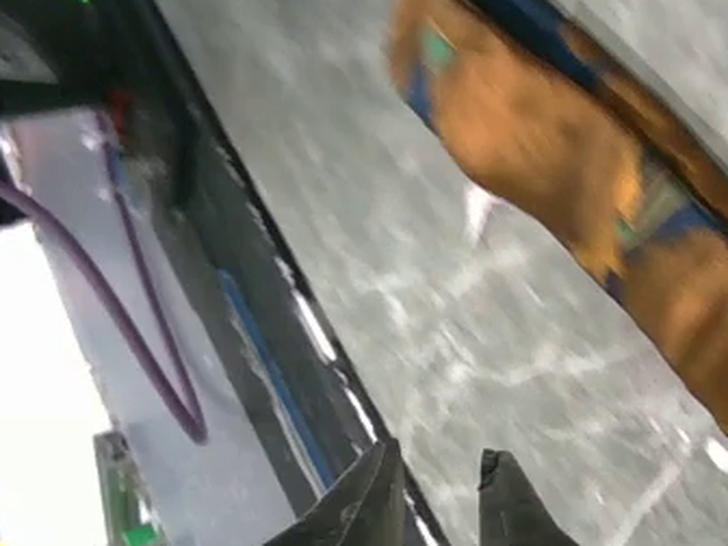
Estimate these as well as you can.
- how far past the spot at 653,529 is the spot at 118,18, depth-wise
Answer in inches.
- 10.3 inches
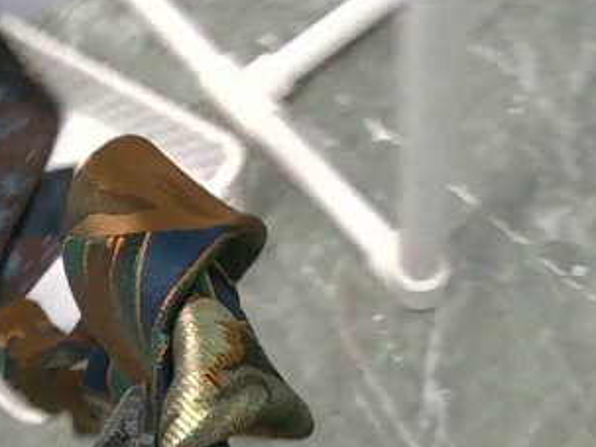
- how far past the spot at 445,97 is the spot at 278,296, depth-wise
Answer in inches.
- 8.8 inches
